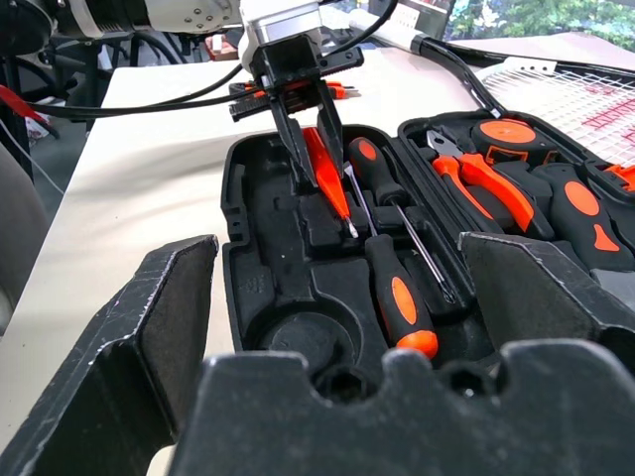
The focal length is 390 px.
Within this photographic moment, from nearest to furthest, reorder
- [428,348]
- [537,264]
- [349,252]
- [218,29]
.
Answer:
1. [537,264]
2. [428,348]
3. [349,252]
4. [218,29]

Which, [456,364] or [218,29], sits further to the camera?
[218,29]

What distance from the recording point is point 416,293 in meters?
0.215

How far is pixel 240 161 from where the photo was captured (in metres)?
0.319

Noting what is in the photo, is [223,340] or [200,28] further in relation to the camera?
[200,28]

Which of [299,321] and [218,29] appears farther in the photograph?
[218,29]

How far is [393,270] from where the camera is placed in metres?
0.228

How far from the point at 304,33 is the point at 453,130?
178mm

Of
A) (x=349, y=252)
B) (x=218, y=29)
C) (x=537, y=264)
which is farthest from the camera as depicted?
(x=218, y=29)

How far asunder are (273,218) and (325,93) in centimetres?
9.8

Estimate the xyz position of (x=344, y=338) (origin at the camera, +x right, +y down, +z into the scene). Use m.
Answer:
(0.017, 0.054, 0.203)

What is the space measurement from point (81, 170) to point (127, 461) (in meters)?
0.353

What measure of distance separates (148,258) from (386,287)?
164 mm

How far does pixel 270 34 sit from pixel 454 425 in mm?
241

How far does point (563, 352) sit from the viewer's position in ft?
0.161

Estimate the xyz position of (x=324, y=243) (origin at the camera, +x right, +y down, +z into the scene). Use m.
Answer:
(0.008, 0.006, 0.251)

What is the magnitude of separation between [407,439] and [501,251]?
5.5cm

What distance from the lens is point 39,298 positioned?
241mm

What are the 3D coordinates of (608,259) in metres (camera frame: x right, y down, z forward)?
(0.177, 0.015, 0.231)

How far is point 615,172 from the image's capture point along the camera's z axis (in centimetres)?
29.5

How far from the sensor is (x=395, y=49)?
61.8 cm

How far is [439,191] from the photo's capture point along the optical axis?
0.275 meters

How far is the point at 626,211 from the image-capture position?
0.264 m
